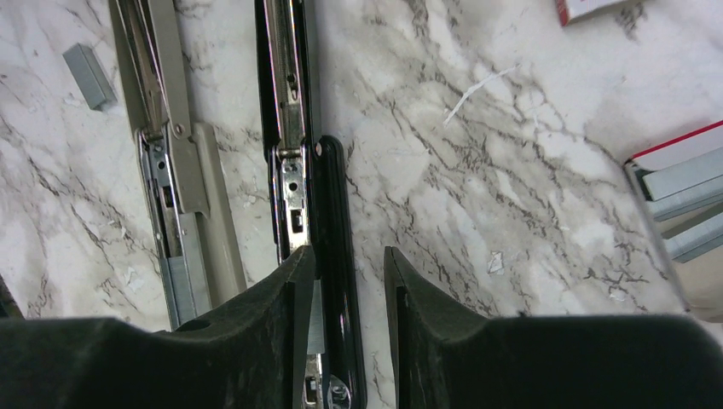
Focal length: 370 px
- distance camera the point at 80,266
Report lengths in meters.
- 0.227 m.
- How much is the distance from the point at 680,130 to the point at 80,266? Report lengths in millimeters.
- Best guess: 328 mm.
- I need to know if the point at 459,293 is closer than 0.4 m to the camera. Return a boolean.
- True
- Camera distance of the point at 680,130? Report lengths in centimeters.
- 15.9 cm, roughly.
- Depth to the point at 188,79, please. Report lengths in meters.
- About 0.201 m from the camera.
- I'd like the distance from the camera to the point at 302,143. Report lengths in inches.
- Roughly 6.5 in from the viewpoint.
